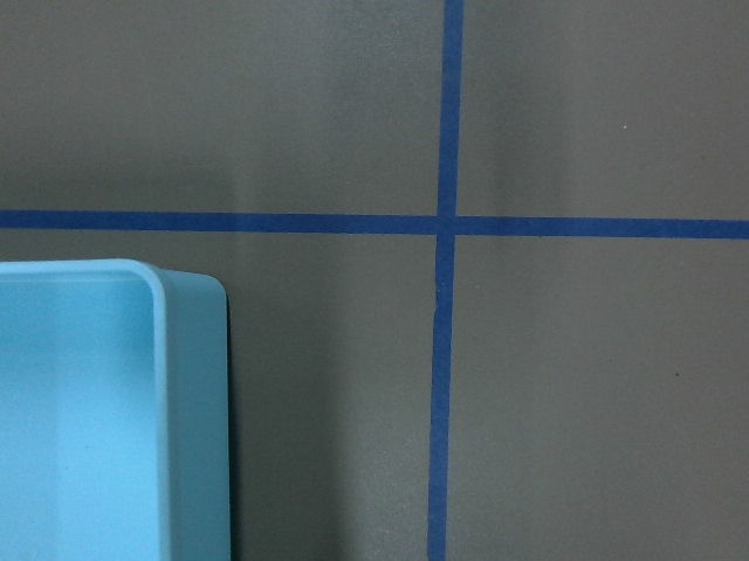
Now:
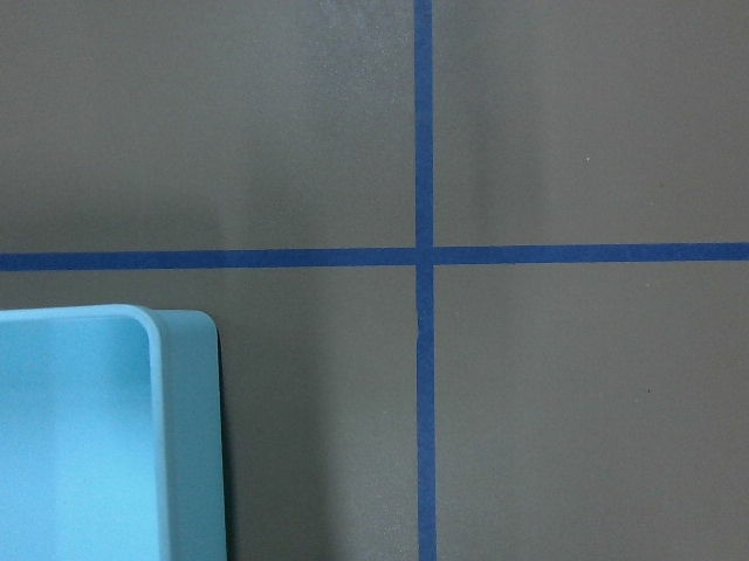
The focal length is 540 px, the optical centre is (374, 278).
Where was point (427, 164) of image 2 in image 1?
[453, 128]
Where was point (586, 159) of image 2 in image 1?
[622, 128]
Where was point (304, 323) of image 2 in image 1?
[317, 291]
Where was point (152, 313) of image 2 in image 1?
[158, 271]
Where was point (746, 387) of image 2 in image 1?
out of view
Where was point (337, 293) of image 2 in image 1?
[353, 262]
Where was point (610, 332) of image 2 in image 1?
[638, 312]
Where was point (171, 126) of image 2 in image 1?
[183, 80]
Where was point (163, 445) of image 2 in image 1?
[167, 410]
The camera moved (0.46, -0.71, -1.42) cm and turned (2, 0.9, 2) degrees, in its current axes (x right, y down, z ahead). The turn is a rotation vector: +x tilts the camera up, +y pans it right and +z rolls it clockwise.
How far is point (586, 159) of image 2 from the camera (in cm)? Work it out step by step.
Match in image 1: (622, 128)
Lens distortion: small
With the camera's turn undone = (622, 128) rotated by (-2, -0.9, -2) degrees = (605, 141)
Shift in x = 605 - 586 = 19 px
Pixels from centre = 605 - 374 = 231 px
Depth = (focal length * move right - pixels from centre * move ahead) / shift = (540 * 0.46 - 231 * (-1.42)) / 19 = (248.4 - (-328.02)) / 19 = 576.42 / 19 = 30.3 cm
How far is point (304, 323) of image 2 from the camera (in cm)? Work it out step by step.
Match in image 1: (317, 291)
Lens distortion: small
With the camera's turn undone = (317, 291) rotated by (-2, -0.9, -2) degrees = (309, 312)
Shift in y = 312 - 323 = -11 px
Pixels from centre = 312 - 278 = 34 px
Depth = (focal length * move down - pixels from centre * move ahead) / shift = (540 * (-0.71) - 34 * (-1.42)) / (-11) = (-383.4 - (-48.28)) / (-11) = -335.12 / (-11) = 30.5 cm
